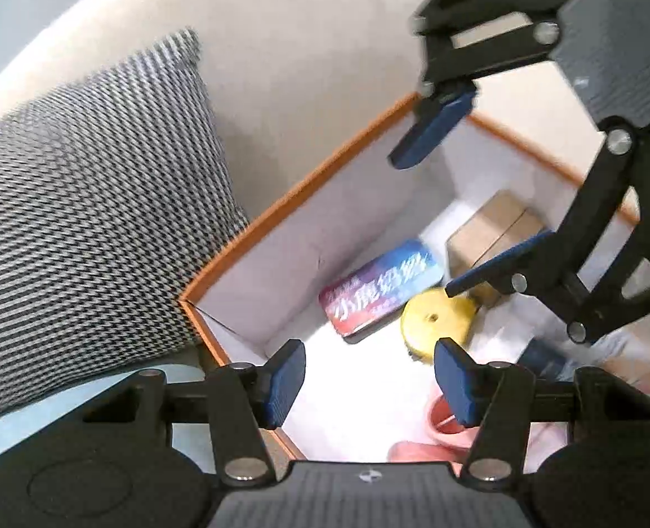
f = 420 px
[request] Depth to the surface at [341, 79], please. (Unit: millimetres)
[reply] 413 millimetres from the camera.
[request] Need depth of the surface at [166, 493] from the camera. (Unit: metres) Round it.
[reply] It's about 0.05 metres away.
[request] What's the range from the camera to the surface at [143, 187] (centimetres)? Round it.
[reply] That's 29 centimetres.
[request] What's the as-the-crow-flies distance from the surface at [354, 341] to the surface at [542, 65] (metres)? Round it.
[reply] Somewhere around 0.38 metres.
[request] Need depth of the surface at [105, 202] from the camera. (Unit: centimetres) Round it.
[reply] It's about 28 centimetres away.
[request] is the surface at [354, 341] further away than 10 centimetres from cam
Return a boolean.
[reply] True
